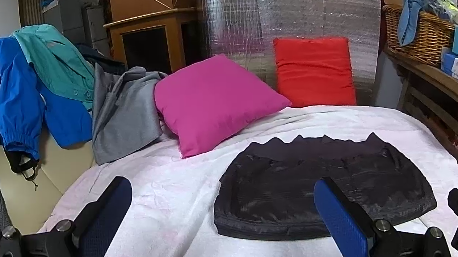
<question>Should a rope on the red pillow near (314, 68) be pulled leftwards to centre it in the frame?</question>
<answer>yes</answer>
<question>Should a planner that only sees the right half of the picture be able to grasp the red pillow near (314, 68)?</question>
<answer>yes</answer>
